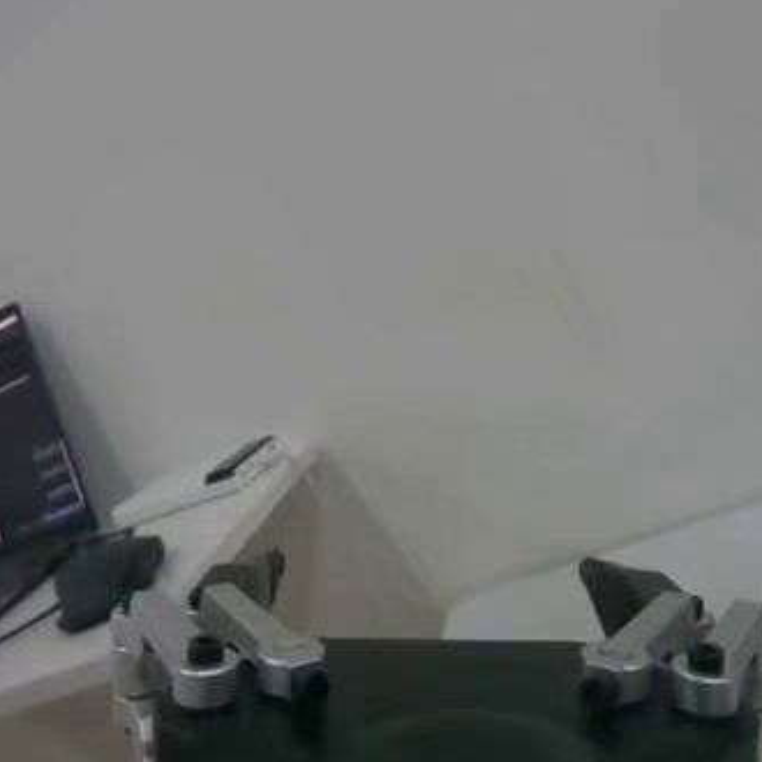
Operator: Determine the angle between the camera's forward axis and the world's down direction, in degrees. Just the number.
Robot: 80
